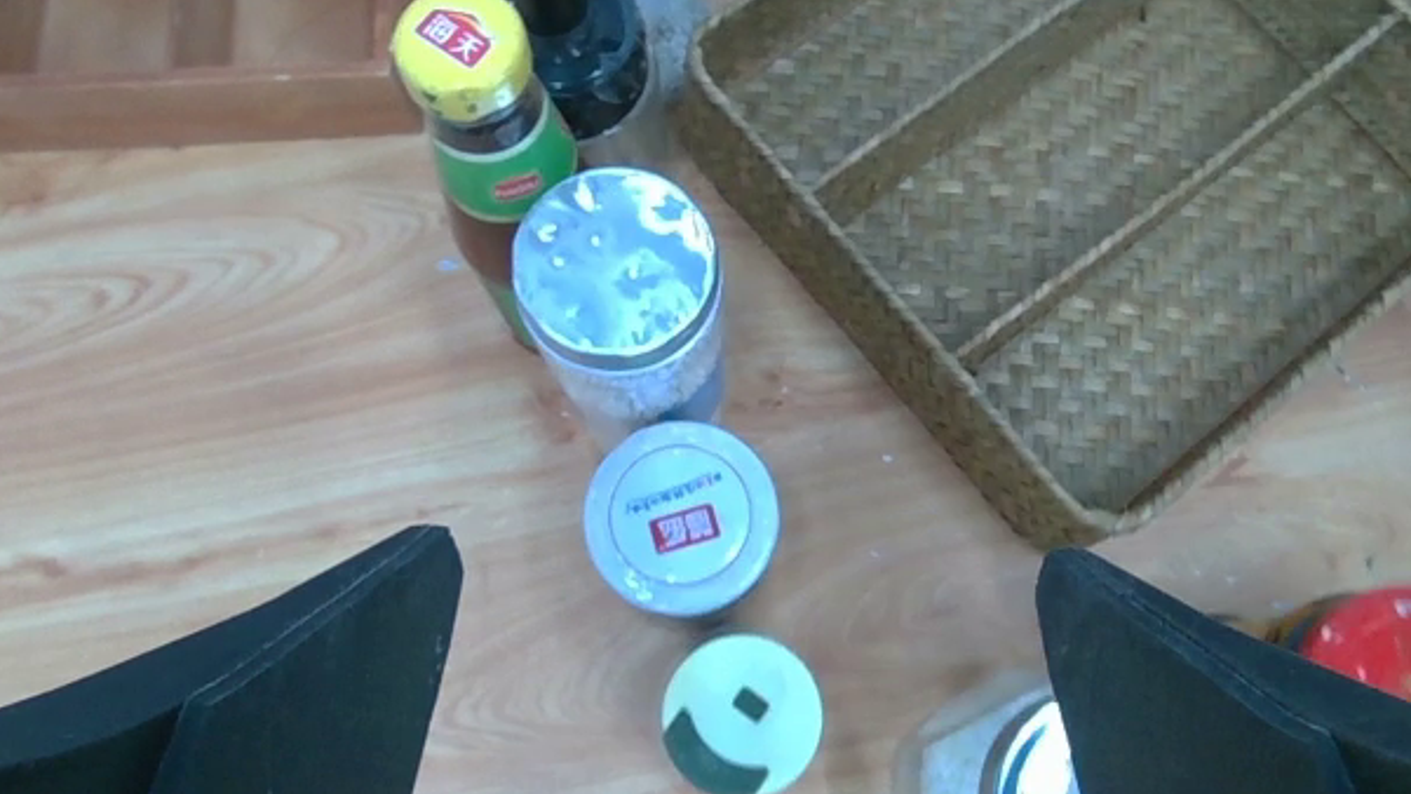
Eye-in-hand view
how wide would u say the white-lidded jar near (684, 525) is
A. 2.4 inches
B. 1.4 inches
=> A.
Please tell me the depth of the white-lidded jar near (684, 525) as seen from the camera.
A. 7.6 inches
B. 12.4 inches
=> B.
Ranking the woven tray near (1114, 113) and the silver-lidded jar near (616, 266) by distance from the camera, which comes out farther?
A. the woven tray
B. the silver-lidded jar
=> A.
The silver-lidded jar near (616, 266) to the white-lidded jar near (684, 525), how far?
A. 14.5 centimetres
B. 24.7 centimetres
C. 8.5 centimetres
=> C.
